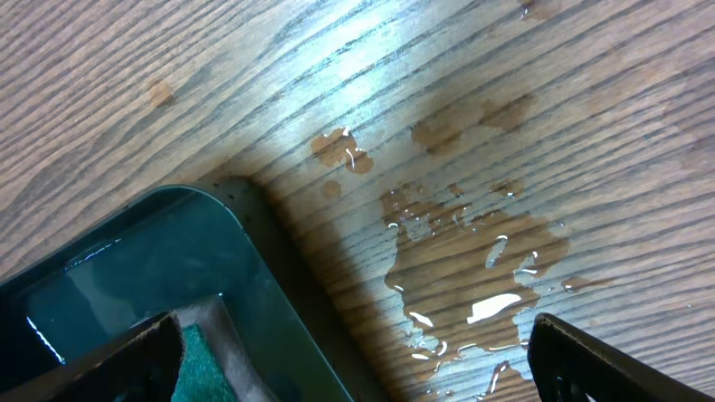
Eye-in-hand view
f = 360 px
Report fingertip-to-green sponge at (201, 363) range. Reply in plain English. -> The gap from the gripper tips to the green sponge at (201, 363) is around 0.113 metres.
